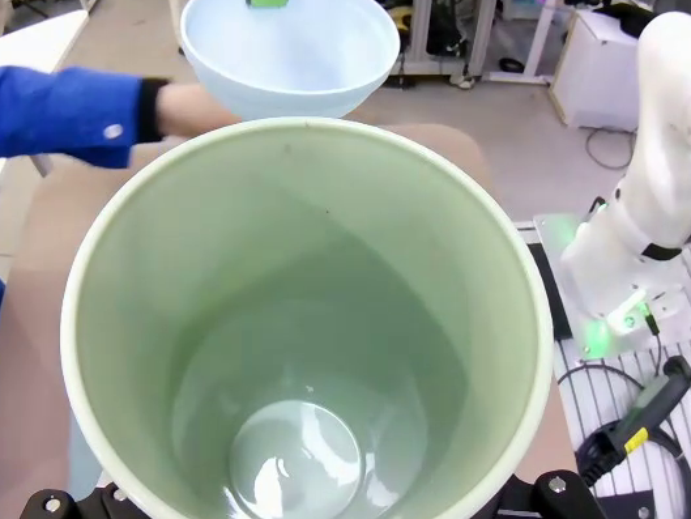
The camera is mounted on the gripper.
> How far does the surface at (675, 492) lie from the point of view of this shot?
~46.7 centimeters
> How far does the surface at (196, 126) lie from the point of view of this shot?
~43.1 centimeters
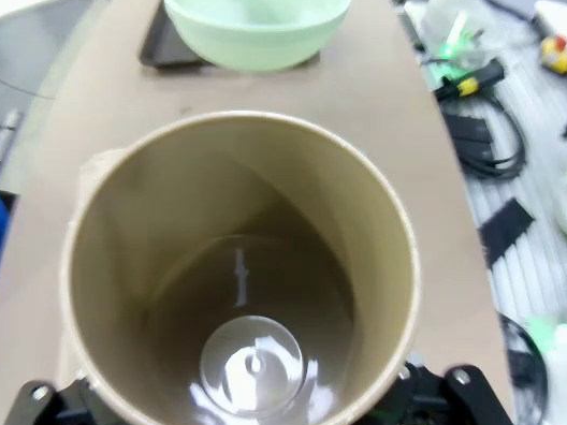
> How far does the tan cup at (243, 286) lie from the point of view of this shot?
~16.2 centimeters
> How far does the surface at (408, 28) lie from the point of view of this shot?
~83.8 centimeters
